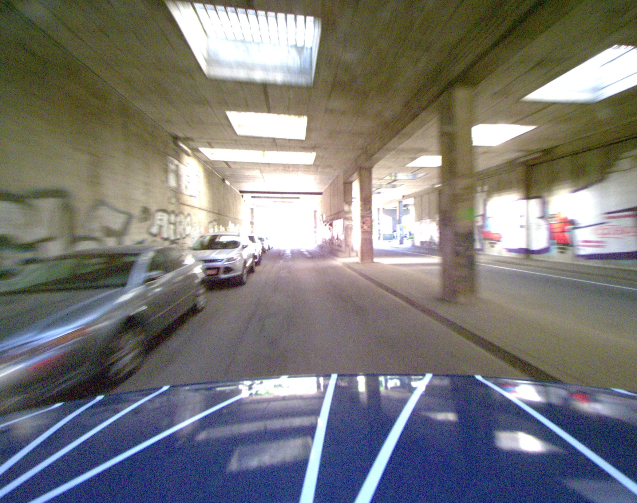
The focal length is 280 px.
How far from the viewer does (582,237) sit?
1048cm

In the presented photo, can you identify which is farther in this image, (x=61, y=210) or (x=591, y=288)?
(x=591, y=288)

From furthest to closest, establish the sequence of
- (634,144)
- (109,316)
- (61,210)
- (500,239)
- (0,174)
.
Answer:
(500,239) > (634,144) > (61,210) > (0,174) > (109,316)

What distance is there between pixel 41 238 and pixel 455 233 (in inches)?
283

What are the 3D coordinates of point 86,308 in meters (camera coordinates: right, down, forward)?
(-2.55, 0.62, 3.31)

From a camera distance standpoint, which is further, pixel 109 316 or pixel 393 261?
pixel 393 261

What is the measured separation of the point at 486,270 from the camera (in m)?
11.3

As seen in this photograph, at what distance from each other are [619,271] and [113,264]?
1451 cm

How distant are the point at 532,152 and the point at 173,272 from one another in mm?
14245

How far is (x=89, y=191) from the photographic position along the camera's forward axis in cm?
606

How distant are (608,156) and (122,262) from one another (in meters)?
14.7

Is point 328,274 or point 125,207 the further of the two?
point 328,274

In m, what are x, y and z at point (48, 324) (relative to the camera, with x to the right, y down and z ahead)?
(-2.55, 0.68, 2.87)

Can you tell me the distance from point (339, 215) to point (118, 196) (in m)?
11.8

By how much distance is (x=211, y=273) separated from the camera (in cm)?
783

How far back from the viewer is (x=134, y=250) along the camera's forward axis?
7.75m

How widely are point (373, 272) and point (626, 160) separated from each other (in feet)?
31.1

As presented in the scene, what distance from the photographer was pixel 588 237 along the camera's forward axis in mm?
10253

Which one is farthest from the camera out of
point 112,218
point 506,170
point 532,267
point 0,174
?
point 506,170

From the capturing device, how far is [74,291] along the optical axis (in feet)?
14.2

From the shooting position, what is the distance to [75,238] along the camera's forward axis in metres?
5.73

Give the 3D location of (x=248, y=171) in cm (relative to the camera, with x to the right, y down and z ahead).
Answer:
(-388, -455, 1580)

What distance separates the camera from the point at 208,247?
35.2ft
